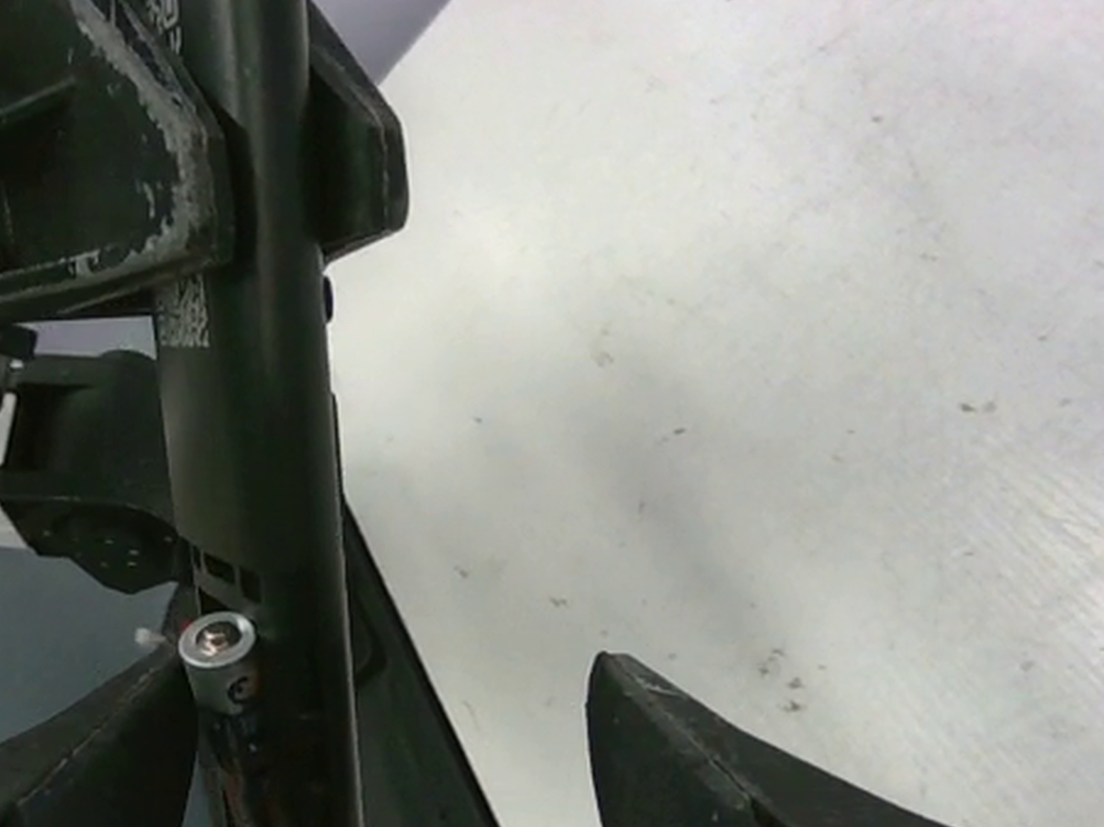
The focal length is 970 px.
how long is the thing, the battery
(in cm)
1.3 cm
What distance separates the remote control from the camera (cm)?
10.8 cm
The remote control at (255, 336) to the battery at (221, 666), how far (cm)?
4.0 cm
